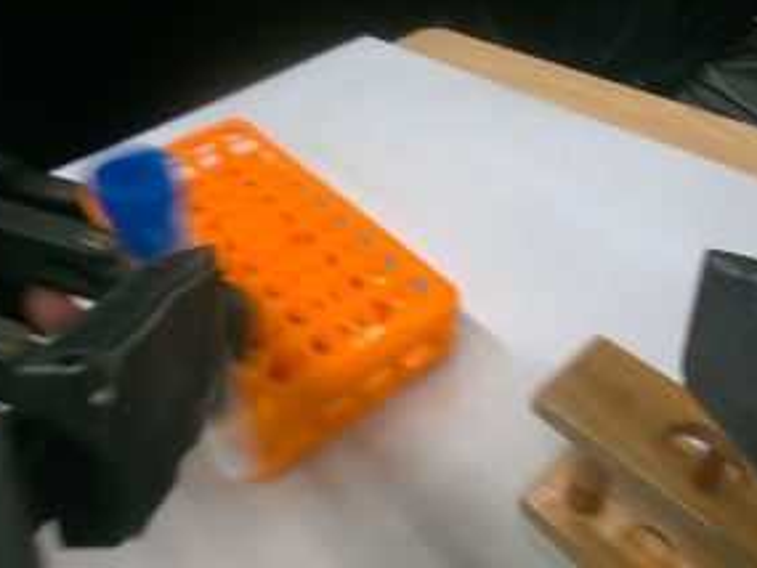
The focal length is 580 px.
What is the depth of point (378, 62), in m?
0.58
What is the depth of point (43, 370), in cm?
6.0
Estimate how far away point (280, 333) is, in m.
0.26
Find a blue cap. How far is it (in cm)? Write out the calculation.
Position in the image: (131, 176)
Edges: (108, 214), (174, 196)
Span in pixels = sqrt((174 - 108)**2 + (214 - 196)**2) = 68 px
Real span ~ 1.8 cm
Distance = focal length * real span / span in pixels = 580 * 1.8 / 68 = 15.4 cm
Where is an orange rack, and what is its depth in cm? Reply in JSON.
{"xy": [354, 303], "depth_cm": 26.7}
